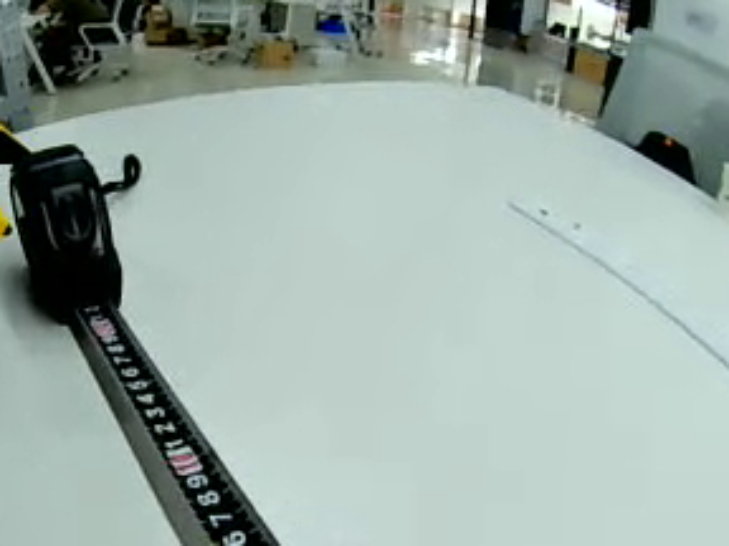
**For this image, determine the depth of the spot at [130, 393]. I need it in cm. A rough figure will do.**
21 centimeters.

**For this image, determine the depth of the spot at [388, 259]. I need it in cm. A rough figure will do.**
35 centimeters.

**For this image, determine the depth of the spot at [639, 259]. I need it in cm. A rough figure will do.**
44 centimeters.

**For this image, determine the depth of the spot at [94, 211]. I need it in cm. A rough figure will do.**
26 centimeters.

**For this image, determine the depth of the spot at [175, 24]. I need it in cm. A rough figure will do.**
463 centimeters.

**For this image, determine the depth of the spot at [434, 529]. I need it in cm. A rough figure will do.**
19 centimeters.

